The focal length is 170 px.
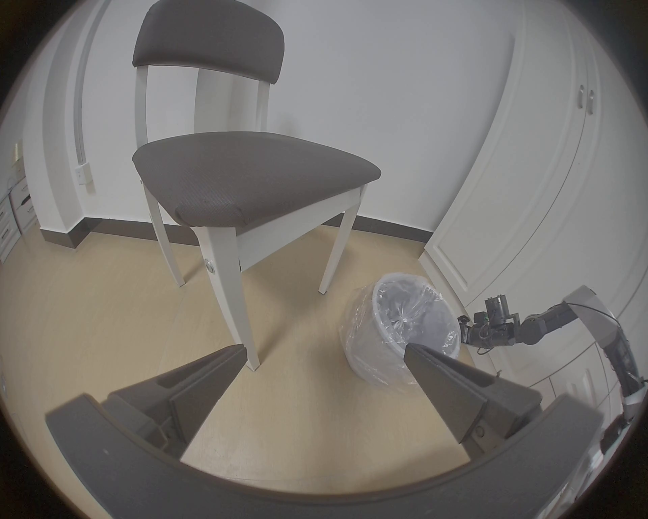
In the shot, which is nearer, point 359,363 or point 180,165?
point 180,165

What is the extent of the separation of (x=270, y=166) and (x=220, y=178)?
5.9 cm

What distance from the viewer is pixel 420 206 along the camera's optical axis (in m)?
0.948

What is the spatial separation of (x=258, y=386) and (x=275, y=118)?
3.006 feet

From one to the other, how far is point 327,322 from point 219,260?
0.460 m

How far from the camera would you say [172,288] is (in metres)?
0.460

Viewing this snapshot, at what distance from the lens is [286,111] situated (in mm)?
567

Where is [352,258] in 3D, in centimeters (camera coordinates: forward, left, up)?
(80.9, -13.0, 0.9)

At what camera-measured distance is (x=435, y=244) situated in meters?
0.809

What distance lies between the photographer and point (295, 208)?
0.486 feet

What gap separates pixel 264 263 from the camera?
0.654 metres

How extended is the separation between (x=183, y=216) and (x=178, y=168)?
75 millimetres

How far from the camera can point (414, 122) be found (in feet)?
2.021

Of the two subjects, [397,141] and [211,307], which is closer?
[211,307]

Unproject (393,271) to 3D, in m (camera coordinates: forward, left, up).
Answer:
(0.816, -0.338, -0.053)

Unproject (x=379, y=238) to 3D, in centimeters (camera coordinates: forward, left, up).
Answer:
(101.3, -33.0, 12.9)

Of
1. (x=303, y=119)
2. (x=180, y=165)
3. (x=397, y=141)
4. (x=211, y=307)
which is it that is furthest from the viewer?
(x=397, y=141)

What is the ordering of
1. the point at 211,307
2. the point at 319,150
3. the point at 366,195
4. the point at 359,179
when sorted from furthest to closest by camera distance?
the point at 366,195 > the point at 211,307 > the point at 319,150 > the point at 359,179

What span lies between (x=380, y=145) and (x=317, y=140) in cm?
29.3

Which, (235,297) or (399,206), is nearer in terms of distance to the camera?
(235,297)

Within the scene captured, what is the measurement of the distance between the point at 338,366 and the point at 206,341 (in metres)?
0.366

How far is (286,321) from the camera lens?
50.3 centimetres

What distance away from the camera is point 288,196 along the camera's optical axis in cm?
12.7
